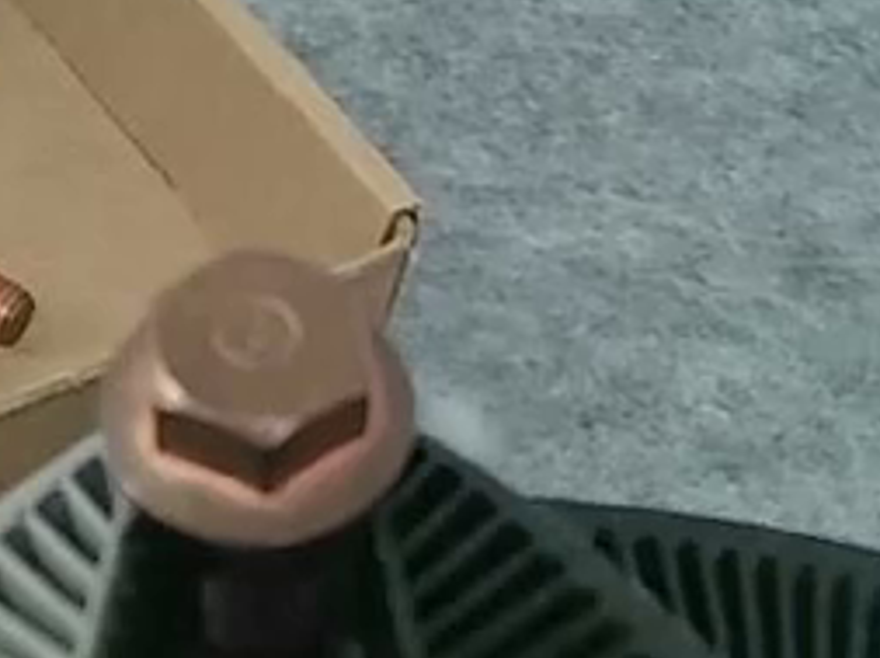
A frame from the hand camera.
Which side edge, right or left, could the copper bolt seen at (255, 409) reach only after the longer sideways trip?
right
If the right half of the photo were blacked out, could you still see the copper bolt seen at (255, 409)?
yes
